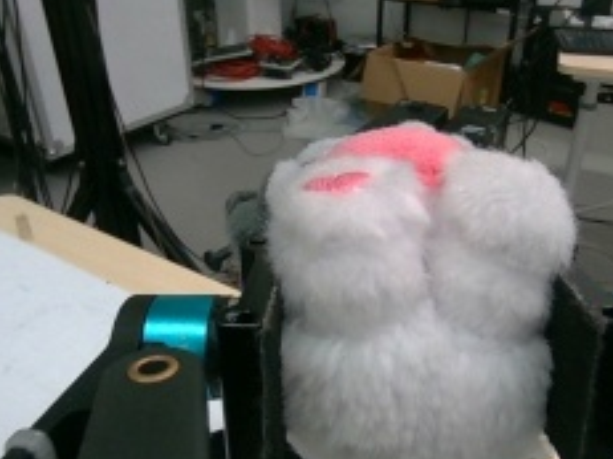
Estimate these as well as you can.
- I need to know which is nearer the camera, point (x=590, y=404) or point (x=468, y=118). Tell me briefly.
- Of point (x=468, y=118) and point (x=590, y=404), the one nearer the lens is point (x=590, y=404).
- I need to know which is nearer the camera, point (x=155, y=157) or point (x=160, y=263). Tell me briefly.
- Of point (x=160, y=263) and point (x=155, y=157), the one nearer the lens is point (x=160, y=263).
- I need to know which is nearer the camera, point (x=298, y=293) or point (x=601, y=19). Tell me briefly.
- Of point (x=601, y=19) and point (x=298, y=293), the one nearer the lens is point (x=298, y=293).
